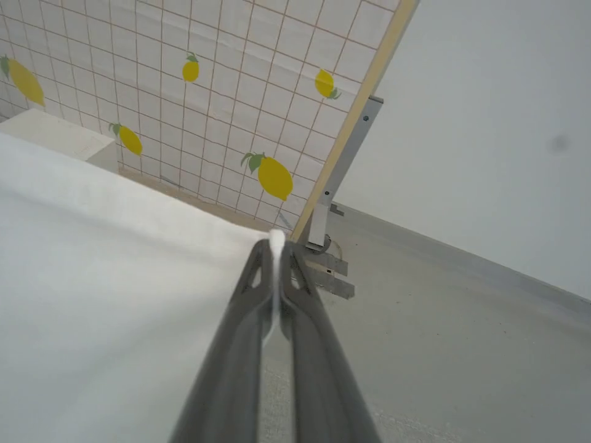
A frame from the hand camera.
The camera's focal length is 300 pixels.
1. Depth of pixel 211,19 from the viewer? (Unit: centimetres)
around 46.8 centimetres
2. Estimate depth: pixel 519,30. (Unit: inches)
around 21.6 inches
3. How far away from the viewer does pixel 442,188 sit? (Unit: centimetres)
around 77.8 centimetres
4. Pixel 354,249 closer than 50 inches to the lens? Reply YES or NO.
YES
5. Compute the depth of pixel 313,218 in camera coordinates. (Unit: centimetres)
around 79.5 centimetres
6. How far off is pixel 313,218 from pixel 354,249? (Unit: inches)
around 7.0 inches
